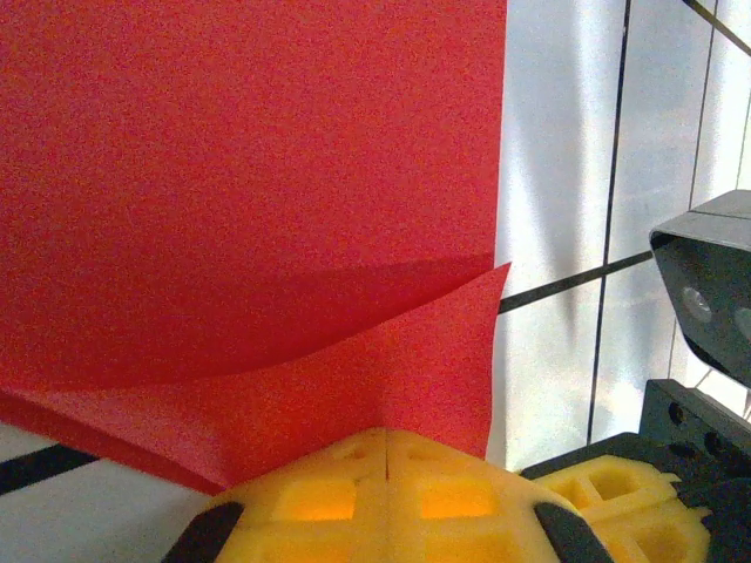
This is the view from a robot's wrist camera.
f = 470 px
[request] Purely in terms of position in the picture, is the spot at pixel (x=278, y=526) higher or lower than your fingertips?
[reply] lower
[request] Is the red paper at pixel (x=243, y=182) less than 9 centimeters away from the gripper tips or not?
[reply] yes
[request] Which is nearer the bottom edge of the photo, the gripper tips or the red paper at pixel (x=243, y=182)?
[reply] the gripper tips
